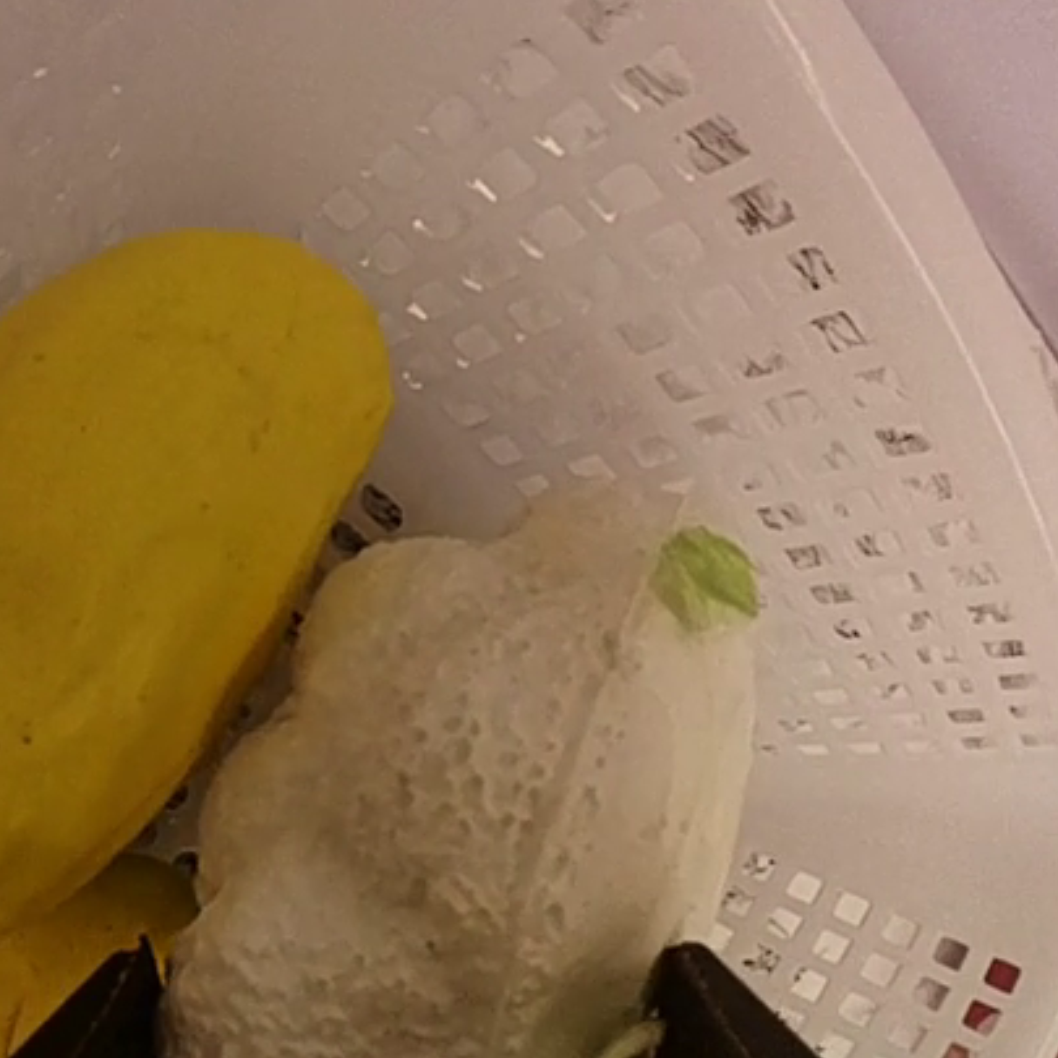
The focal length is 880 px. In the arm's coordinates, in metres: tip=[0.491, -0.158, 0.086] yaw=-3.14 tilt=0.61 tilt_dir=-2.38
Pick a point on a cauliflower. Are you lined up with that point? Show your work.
Cauliflower: at (463, 863)
Spot straight below the gripper: (408, 995)
Offset right in the image ≈ -0.002 m
Offset up in the image ≈ 0.024 m
Image right, in the arm's axes = (cos(yaw), sin(yaw)) = (cos(-3.14), sin(-3.14)) = (-1.000, -0.002)
Image up, in the arm's axes = (-sin(yaw), cos(yaw)) = (0.002, -1.000)
Move = offset right × image right + offset up × image up = -0.002 × (-1.000, -0.002) + 0.024 × (0.002, -1.000) = (0.002, -0.024) m
Target = tip + move = (0.491, -0.158) + (0.002, -0.024) = (0.493, -0.182) m
Length of the move = √(0.002² + (-0.024)²) = 0.024 m
Lined up (within 0.02 m)? 0.024 ≥ 0.02, so no
